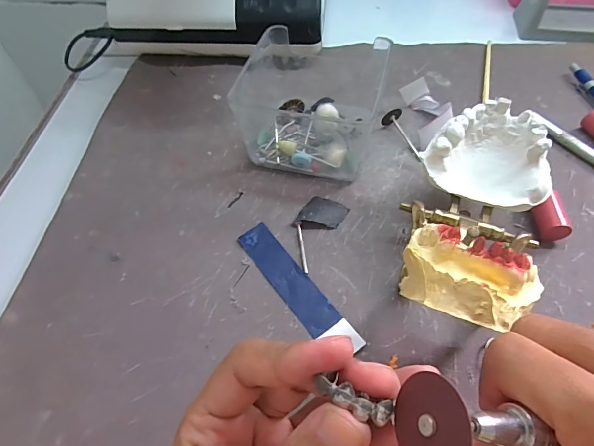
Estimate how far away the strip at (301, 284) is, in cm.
23.5
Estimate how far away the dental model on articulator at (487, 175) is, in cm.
20.0
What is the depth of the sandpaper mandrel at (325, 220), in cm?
25.7
